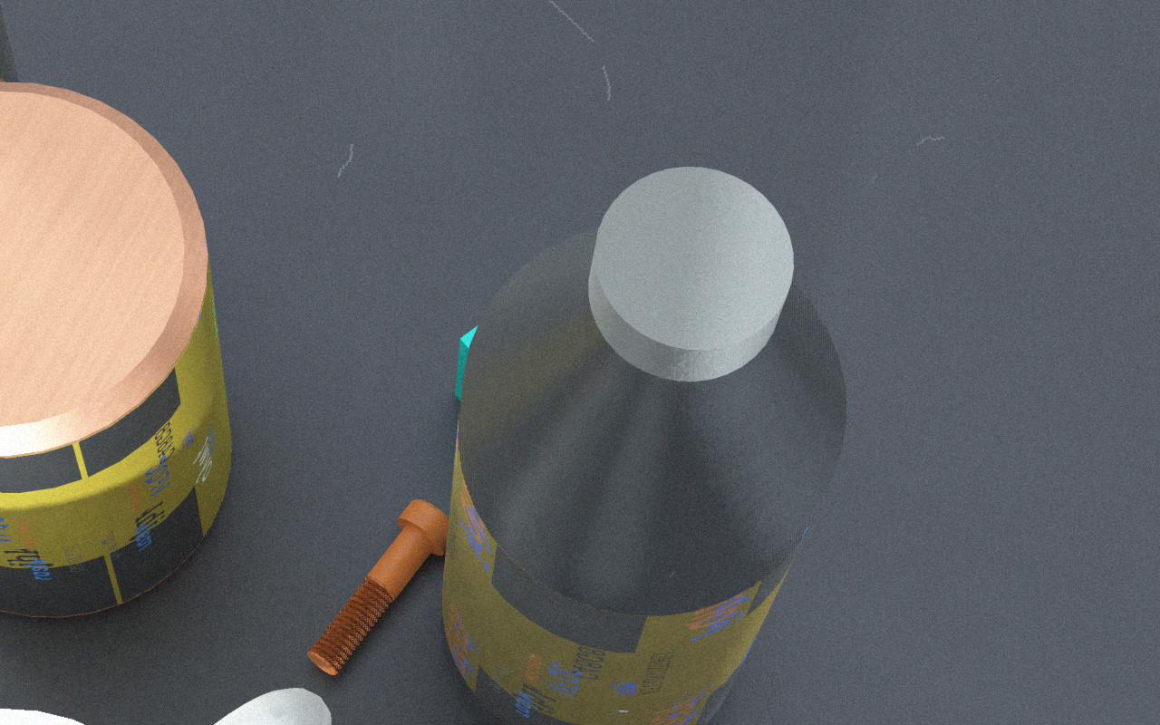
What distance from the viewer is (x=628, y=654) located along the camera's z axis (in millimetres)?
502

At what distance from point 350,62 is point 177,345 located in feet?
0.522

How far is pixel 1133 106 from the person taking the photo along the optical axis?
25.80 inches

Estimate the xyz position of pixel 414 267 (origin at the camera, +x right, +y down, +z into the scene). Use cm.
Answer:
(-3.7, -2.1, 62.7)

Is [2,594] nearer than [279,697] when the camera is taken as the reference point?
No

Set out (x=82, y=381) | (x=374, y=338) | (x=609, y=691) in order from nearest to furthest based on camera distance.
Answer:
(x=82, y=381) → (x=609, y=691) → (x=374, y=338)

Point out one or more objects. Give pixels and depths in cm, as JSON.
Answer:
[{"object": "bolt", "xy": [382, 584], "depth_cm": 58.9}]

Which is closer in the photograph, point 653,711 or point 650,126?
point 653,711

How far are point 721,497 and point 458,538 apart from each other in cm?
8.1

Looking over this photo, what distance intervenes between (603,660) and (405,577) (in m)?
0.095

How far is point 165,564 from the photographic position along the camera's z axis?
0.584 meters

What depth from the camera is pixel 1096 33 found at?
662mm

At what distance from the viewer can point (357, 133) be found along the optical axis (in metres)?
0.638

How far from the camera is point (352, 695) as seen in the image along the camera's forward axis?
59.0cm

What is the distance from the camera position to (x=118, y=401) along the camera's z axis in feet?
1.626

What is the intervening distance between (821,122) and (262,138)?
0.129m

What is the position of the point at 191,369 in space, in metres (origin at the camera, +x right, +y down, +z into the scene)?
(-0.072, 0.001, 0.515)

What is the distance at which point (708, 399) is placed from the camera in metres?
0.435
